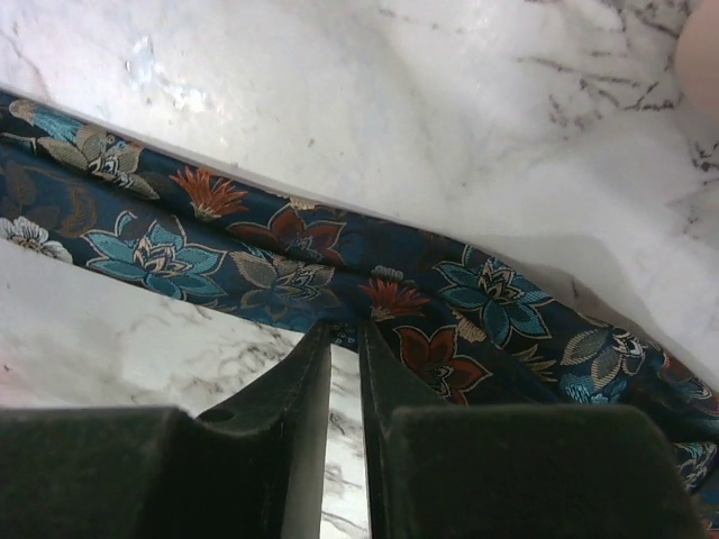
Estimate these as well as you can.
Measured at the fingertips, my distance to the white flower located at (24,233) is 4.3 inches.
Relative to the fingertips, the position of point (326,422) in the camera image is lower.
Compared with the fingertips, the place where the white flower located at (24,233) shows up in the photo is higher.
